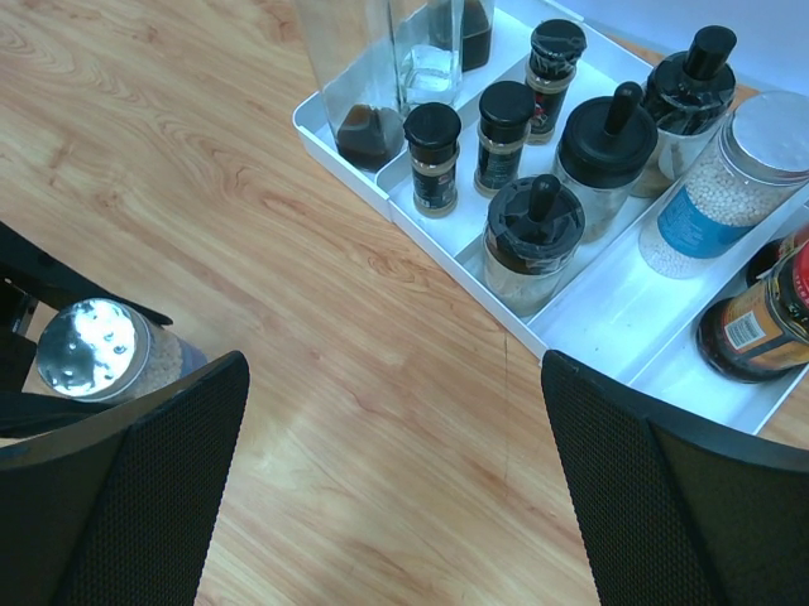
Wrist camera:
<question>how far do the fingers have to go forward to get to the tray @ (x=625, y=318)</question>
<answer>Roughly 6.5 inches ahead of the tips.</answer>
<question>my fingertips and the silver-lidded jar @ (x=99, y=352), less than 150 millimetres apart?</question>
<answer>no</answer>
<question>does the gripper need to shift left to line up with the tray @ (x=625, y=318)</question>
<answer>no</answer>
